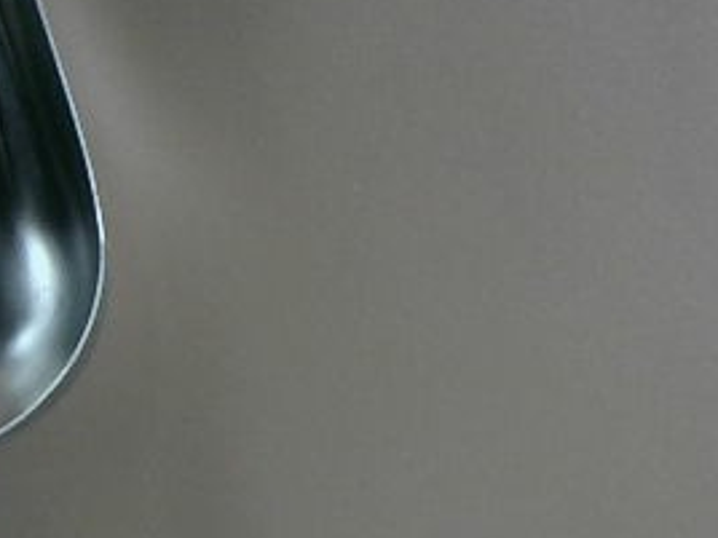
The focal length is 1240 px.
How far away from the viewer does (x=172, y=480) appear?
1.167 feet

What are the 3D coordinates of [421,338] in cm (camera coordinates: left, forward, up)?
(-1.8, 34.8, -2.0)

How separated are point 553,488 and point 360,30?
139mm

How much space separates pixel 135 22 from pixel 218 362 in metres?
0.096

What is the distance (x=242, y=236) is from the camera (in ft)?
1.143

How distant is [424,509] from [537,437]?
0.038 metres

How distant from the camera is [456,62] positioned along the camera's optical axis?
34.0 cm

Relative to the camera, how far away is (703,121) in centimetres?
33.7

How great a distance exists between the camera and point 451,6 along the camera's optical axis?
339mm

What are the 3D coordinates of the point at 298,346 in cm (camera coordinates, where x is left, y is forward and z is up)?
(1.7, 35.0, -2.2)

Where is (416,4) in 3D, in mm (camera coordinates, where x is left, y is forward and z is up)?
(-16, 340, 73)

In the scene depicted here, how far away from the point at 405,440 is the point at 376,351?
0.027 meters

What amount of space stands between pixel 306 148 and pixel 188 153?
32 mm

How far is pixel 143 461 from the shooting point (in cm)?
35.6

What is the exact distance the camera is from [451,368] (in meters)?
0.348

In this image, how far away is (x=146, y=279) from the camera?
351 mm

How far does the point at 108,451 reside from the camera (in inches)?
14.02

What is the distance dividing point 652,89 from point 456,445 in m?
0.114
